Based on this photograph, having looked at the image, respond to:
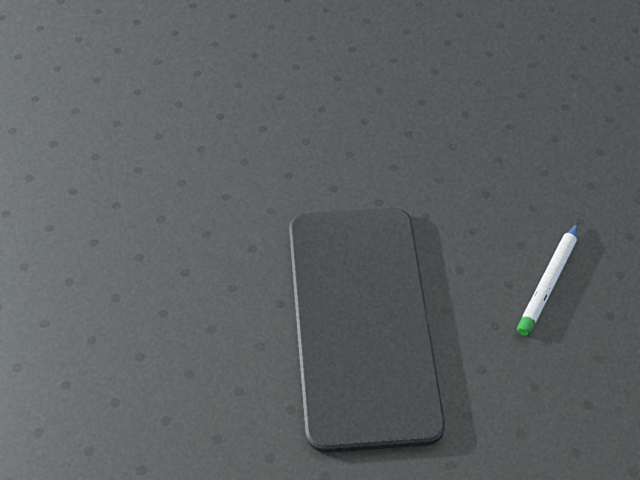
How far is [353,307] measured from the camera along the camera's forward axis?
61.1 centimetres

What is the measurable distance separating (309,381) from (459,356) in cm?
8.9

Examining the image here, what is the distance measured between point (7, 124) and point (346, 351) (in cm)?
28.6

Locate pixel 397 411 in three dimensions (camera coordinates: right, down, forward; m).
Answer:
(0.043, 0.094, 0.573)

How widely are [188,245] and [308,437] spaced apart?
5.95 inches

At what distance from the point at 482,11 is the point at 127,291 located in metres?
0.341

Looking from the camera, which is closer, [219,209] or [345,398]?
[345,398]

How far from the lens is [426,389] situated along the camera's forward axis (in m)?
0.581

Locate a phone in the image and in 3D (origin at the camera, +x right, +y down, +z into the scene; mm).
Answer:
[363, 332], at (25, 53, 602)

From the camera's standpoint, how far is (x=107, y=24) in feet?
2.483

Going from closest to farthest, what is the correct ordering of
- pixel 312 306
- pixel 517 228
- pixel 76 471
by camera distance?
pixel 76 471, pixel 312 306, pixel 517 228

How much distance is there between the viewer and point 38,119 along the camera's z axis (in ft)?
2.307

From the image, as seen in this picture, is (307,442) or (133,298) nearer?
(307,442)

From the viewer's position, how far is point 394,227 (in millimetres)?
645

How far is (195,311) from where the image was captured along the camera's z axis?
2.027 ft

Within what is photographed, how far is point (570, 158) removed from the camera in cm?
69.0

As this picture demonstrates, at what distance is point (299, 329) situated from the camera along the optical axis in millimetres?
603

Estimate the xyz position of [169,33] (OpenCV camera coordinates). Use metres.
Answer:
(-0.108, -0.149, 0.752)
